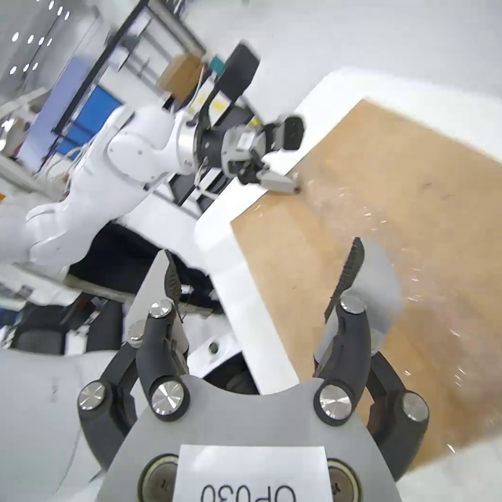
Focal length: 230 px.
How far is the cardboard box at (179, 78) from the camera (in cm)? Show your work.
Real size ≈ 21.8 cm
Edges: (170, 92), (196, 56)
Size in the image = sqrt((196 - 170)^2 + (92 - 56)^2) = 44 px
Depth = focal length * real size / size in the image = 230 * 21.8 / 44 = 114.0 cm
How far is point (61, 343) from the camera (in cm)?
115.1
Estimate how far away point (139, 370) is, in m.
0.07
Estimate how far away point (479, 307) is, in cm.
14.6
